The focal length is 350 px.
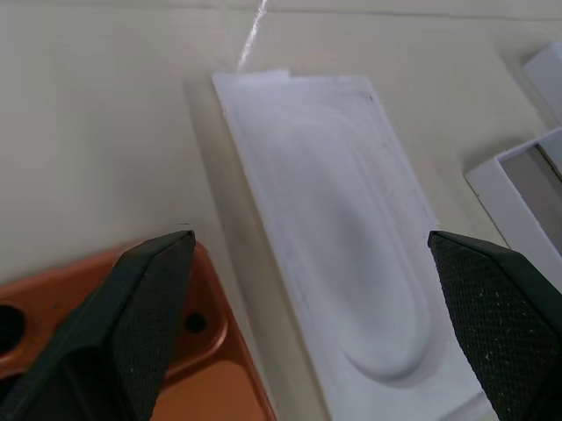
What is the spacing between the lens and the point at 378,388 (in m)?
0.14

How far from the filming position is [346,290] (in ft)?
0.52

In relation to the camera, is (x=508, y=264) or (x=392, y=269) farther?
(x=392, y=269)

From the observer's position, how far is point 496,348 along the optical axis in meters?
0.07

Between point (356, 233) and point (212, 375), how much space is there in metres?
0.10

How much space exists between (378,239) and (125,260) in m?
0.13

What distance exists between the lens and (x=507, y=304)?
0.07 meters

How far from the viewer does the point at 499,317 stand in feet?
0.23

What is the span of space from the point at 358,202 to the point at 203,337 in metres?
0.11

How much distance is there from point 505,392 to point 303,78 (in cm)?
18.1

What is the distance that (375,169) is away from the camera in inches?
7.71

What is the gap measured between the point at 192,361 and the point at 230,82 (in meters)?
0.14

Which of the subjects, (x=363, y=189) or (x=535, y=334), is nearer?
(x=535, y=334)

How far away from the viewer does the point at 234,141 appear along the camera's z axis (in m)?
0.17

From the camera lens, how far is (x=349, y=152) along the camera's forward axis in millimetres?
194

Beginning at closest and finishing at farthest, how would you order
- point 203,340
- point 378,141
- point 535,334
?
point 535,334 < point 203,340 < point 378,141

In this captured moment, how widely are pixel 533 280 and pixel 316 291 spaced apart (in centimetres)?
9.5

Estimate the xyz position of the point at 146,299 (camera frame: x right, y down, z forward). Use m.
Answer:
(-0.026, 0.017, 0.068)

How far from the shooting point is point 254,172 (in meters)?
0.17

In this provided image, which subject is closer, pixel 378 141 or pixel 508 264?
pixel 508 264

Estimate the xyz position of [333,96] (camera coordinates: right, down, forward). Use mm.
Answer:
(31, -69, 208)

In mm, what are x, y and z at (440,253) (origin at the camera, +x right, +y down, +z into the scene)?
(44, 12, 96)

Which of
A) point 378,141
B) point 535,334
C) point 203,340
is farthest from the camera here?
point 378,141
